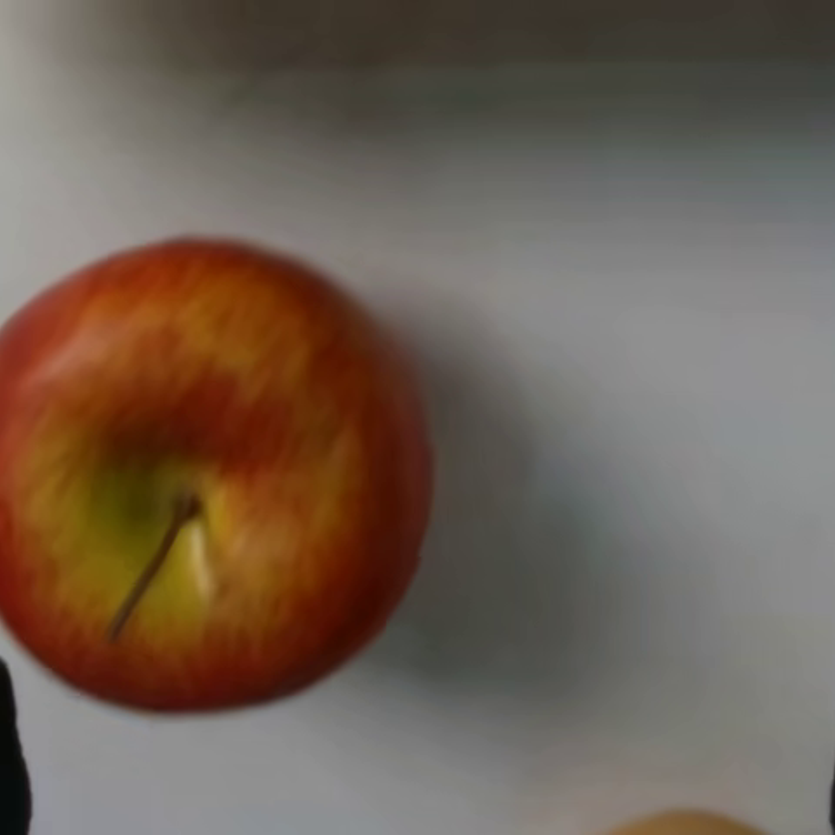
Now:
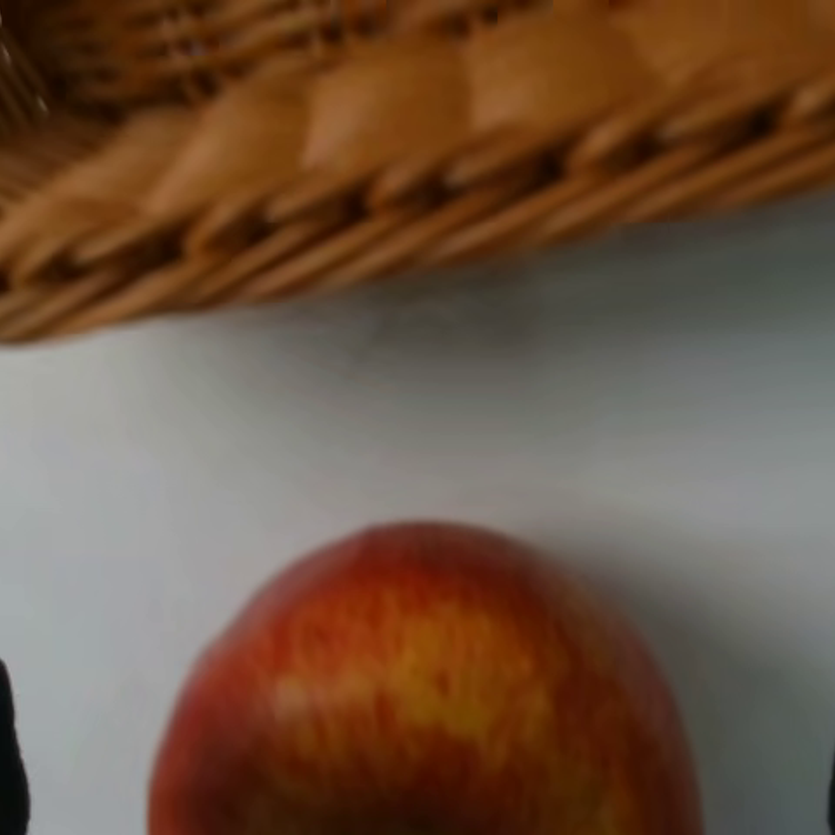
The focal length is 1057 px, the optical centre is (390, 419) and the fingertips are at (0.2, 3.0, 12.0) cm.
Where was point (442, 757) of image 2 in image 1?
[208, 385]
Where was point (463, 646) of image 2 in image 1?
[245, 304]
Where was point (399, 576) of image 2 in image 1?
[206, 256]
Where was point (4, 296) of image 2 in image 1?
out of view
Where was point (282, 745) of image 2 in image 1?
[77, 360]
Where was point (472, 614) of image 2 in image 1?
[259, 284]
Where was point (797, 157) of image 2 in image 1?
out of view
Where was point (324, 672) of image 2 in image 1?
[125, 305]
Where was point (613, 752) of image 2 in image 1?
[351, 403]
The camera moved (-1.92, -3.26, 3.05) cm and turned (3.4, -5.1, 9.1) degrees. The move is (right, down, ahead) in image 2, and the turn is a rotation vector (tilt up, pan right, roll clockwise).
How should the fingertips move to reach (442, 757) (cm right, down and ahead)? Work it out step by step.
Same point in image 1: (208, 385)
Lens distortion: small
With the camera's turn undone = (208, 385) rotated by (-3.4, 5.1, -9.1) degrees = (305, 469)
Parallax in y = 469 − 757 = -288 px
Pixels from centre = 469 − 419 = 50 px
Depth = (focal length × move down − pixels from centre × move ahead) ÷ parallax = (1057 × (-3.26) − 50 × 3.05) ÷ (-288) = (-3445.82 − 152.5) ÷ (-288) = -3598.32 ÷ (-288) = 12.5 cm
Right of the camera = (x − centre x) × depth ÷ focal length = (442 − 390) × 12.5 ÷ 1057 = 0.6 cm
Down from the camera = (y − centre y) × depth ÷ focal length = (757 − 419) × 12.5 ÷ 1057 = 4.0 cm
Offset = (right, down, depth) − fingertips = (0.6, 4.0, 12.5) − (0.2, 3.0, 12.0) = (0.4, 1.0, 0.5) cm
Is that point where the fingertips would close? maybe
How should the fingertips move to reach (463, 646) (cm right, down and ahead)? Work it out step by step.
Same point in image 1: (245, 304)
Lens distortion: small
With the camera's turn undone = (245, 304) rotated by (-3.4, 5.1, -9.1) degrees = (329, 384)
Parallax in y = 384 − 646 = -262 px
Pixels from centre = 384 − 419 = -35 px
Depth = (focal length × move down − pixels from centre × move ahead) ÷ parallax = (1057 × (-3.26) − (-35) × 3.05) ÷ (-262) = (-3445.82 − (-106.75)) ÷ (-262) = -3339.07 ÷ (-262) = 12.7 cm
Right of the camera = (x − centre x) × depth ÷ focal length = (463 − 390) × 12.7 ÷ 1057 = 0.9 cm
Down from the camera = (y − centre y) × depth ÷ focal length = (646 − 419) × 12.7 ÷ 1057 = 2.7 cm
Offset = (right, down, depth) − fingertips = (0.9, 2.7, 12.7) − (0.2, 3.0, 12.0) = (0.7, -0.3, 0.7) cm
Is that point where the fingertips would close? maybe
